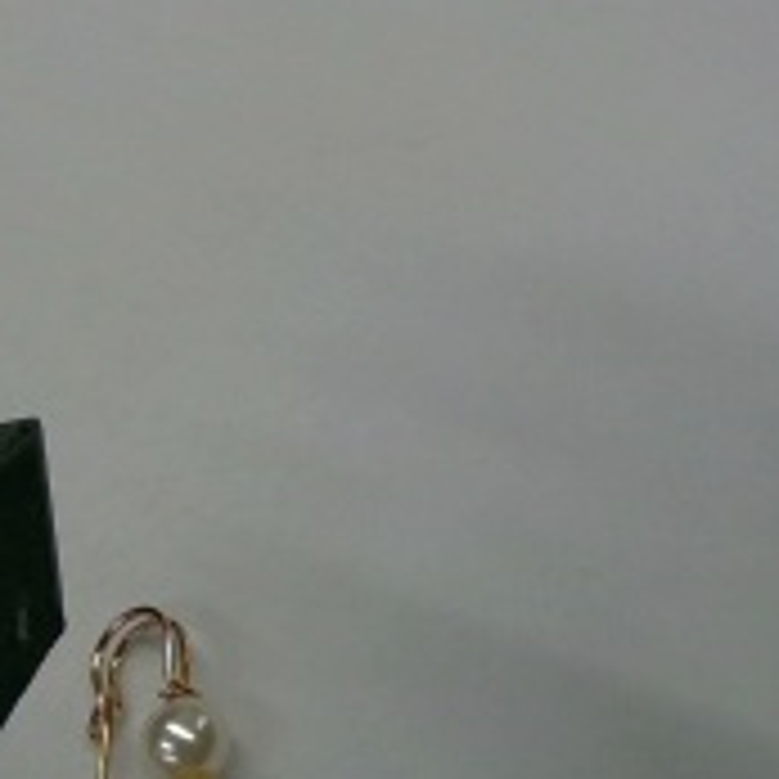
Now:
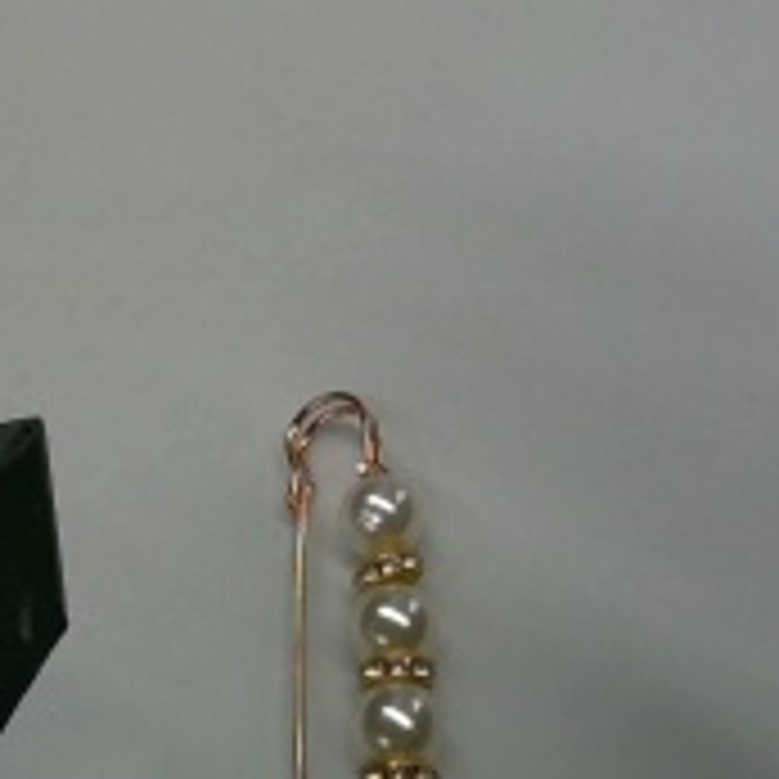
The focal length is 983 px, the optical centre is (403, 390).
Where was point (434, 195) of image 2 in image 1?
[268, 369]
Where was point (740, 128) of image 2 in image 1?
[582, 272]
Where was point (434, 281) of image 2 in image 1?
[264, 463]
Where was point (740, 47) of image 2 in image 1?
[583, 186]
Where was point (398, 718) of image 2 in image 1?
out of view
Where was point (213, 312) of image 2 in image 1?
hidden
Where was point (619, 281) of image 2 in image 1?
[454, 449]
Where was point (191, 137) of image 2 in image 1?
[25, 324]
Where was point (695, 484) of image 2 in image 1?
[529, 671]
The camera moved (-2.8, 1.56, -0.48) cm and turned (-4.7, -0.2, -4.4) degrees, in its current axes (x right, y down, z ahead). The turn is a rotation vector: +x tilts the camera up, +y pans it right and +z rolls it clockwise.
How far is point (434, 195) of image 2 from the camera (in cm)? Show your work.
Match in image 1: (268, 369)
Lens distortion: small
Corrected for the turn = (268, 369) rotated by (4.7, 0.2, 4.4) degrees = (276, 278)
Disparity in x = 276 - 434 = -158 px
Pixels from centre = 276 - 403 = -127 px
Depth = (focal length × move right - pixels from centre × move ahead) / disparity = (983 × (-2.8) - (-127) × (-0.48)) / (-158) = (-2752.4 - 60.96) / (-158) = -2813.36 / (-158) = 17.8 cm
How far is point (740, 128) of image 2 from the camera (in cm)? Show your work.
Match in image 1: (582, 272)
Lens distortion: small
Corrected for the turn = (582, 272) rotated by (4.7, 0.2, 4.4) degrees = (600, 204)
Disparity in x = 600 - 740 = -140 px
Pixels from centre = 600 - 403 = 197 px
Depth = (focal length × move right - pixels from centre × move ahead) / disparity = (983 × (-2.8) - 197 × (-0.48)) / (-140) = (-2752.4 - (-94.56)) / (-140) = -2657.84 / (-140) = 19.0 cm
